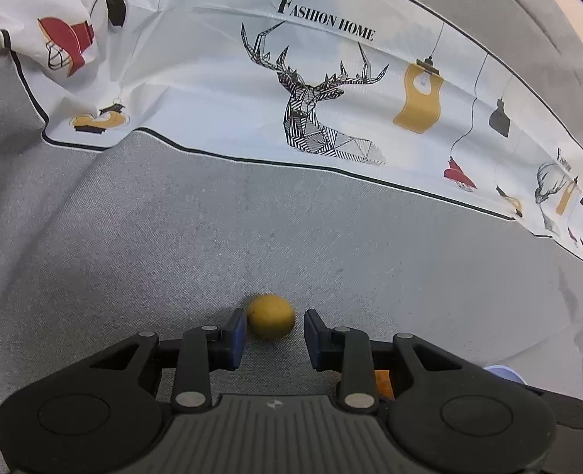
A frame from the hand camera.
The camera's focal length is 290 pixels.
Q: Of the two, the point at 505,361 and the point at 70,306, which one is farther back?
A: The point at 505,361 is the farther one.
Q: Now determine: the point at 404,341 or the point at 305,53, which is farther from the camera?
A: The point at 305,53, it's more distant.
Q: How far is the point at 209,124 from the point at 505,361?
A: My estimate is 395 mm.
